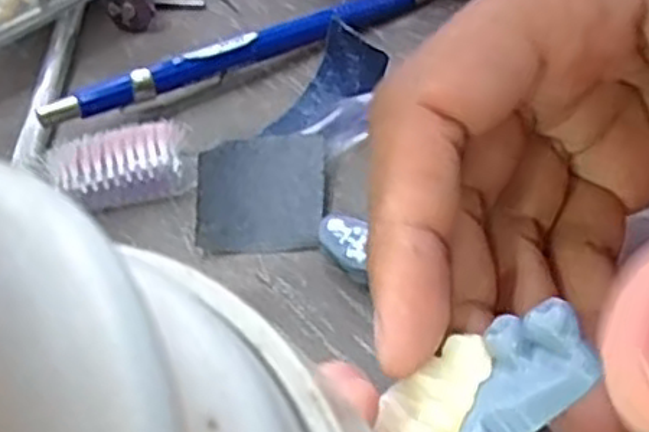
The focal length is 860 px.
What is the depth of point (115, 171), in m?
0.226
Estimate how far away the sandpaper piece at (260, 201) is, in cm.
22.3
